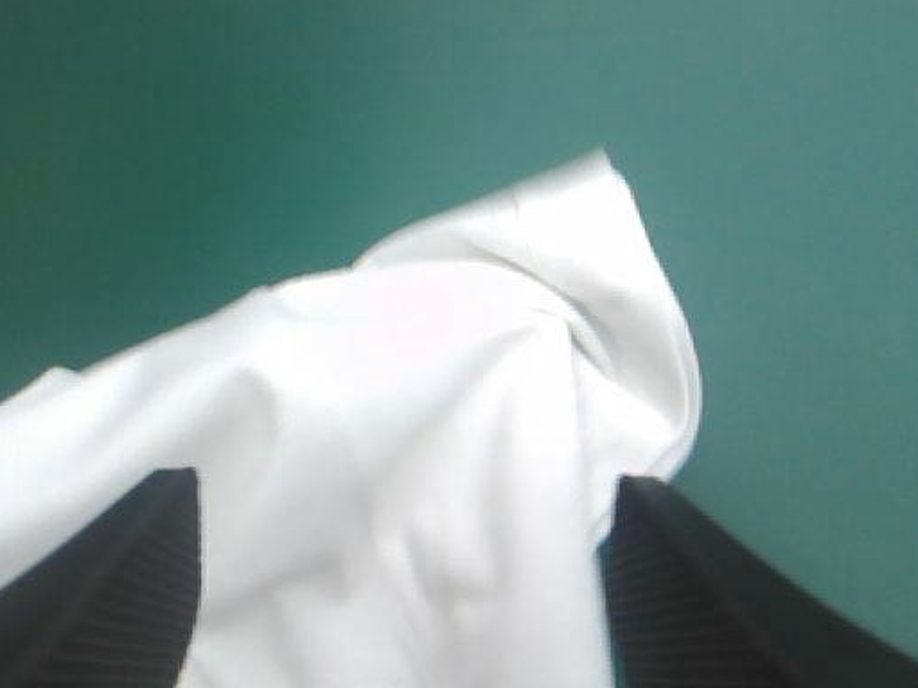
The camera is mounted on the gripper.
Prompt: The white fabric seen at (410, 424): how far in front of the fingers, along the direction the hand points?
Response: 88 mm

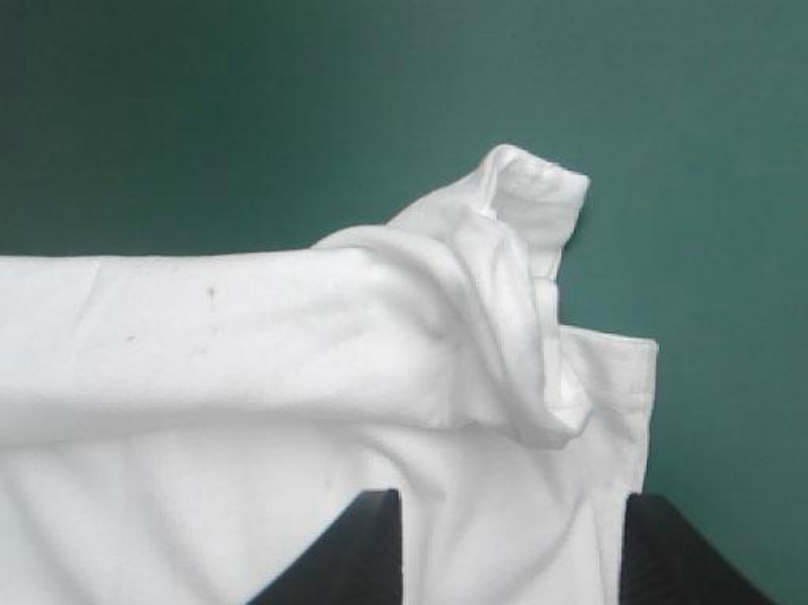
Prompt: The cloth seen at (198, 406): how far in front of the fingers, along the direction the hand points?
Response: 130 mm

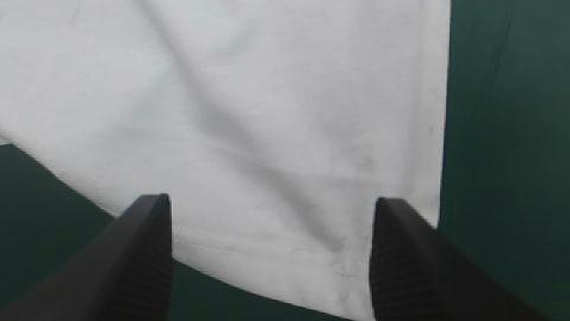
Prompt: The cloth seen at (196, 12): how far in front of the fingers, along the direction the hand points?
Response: 114 mm

